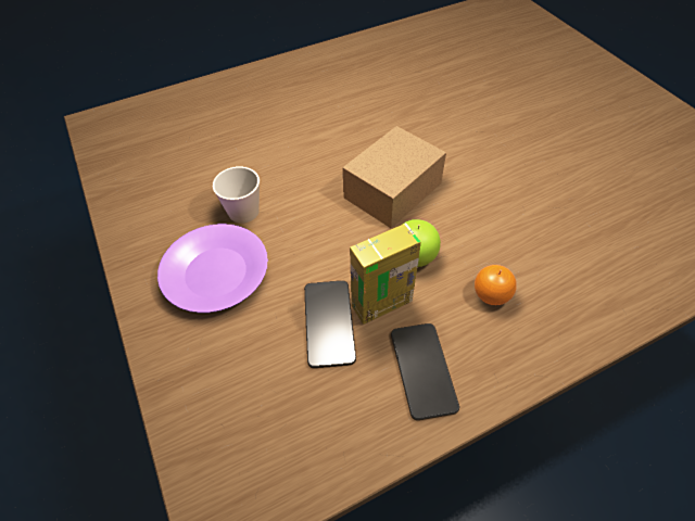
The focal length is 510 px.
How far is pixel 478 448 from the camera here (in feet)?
5.110

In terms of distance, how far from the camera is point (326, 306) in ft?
2.723

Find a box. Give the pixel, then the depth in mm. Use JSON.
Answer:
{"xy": [393, 176], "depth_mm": 905}

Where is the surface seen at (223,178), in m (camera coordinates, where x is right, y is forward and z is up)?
(-0.229, 0.934, 0.151)

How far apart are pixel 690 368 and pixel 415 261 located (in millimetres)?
1463

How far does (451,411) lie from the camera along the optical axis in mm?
720

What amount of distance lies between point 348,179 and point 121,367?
48.91 inches

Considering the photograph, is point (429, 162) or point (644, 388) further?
point (644, 388)

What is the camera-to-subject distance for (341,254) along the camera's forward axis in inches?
35.62

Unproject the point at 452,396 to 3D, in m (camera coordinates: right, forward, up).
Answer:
(0.152, 0.733, -0.198)

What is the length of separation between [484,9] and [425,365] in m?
1.110

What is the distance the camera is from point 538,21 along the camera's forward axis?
4.489 ft

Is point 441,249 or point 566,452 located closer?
point 441,249

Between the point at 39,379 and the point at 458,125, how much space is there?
5.242 feet

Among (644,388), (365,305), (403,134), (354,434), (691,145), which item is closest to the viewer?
(354,434)

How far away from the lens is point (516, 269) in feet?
2.875

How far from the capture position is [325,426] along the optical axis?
72.0 centimetres

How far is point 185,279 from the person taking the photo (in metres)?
0.874

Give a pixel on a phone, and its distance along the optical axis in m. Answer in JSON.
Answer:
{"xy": [424, 372], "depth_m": 0.757}
